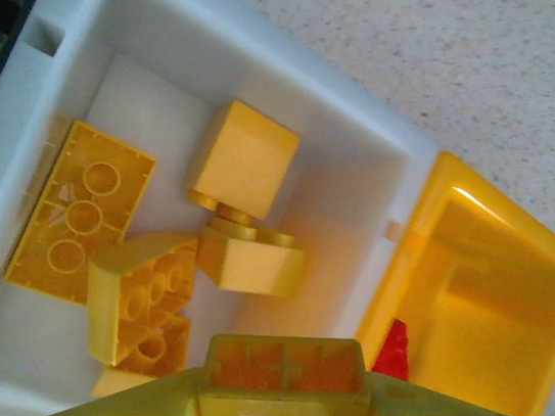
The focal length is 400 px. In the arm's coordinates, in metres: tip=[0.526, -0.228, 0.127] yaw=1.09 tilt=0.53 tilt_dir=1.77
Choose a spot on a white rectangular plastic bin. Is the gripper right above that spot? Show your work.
White rectangular plastic bin: pixel (142, 68)
Where the gripper would land: (283, 390)
Gap right in the picture: about -0.018 m
Gap up in the picture: about 0.095 m
Picture right, in the arm's axes = (cos(yaw), sin(yaw)) = (cos(1.09), sin(1.09)) = (0.462, 0.887)
Picture up, in the arm's axes = (-sin(yaw), cos(yaw)) = (-0.887, 0.462)
Move = gap right * picture right + gap up * picture up = -0.018 * (0.462, 0.887) + 0.095 * (-0.887, 0.462) = (-0.093, 0.028) m
Target = tip + move = (0.526, -0.228) + (-0.093, 0.028) = (0.433, -0.200) m
Length of the move = sqrt((-0.093)^2 + 0.028^2) = 0.097 m
Lined up (within 0.02 m)? 0.097 >= 0.02, so no
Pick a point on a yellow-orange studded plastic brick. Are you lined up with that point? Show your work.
Yellow-orange studded plastic brick: pixel (99, 178)
Where the gripper would land: (283, 390)
Gap right in the picture: about -0.038 m
Gap up in the picture: about 0.050 m
Picture right, in the arm's axes = (cos(yaw), sin(yaw)) = (cos(1.09), sin(1.09)) = (0.462, 0.887)
Picture up, in the arm's axes = (-sin(yaw), cos(yaw)) = (-0.887, 0.462)
Move = gap right * picture right + gap up * picture up = -0.038 * (0.462, 0.887) + 0.050 * (-0.887, 0.462) = (-0.062, -0.011) m
Target = tip + move = (0.526, -0.228) + (-0.062, -0.011) = (0.464, -0.239) m
Length of the move = sqrt((-0.062)^2 + (-0.011)^2) = 0.063 m
Lined up (within 0.02 m)? 0.063 >= 0.02, so no
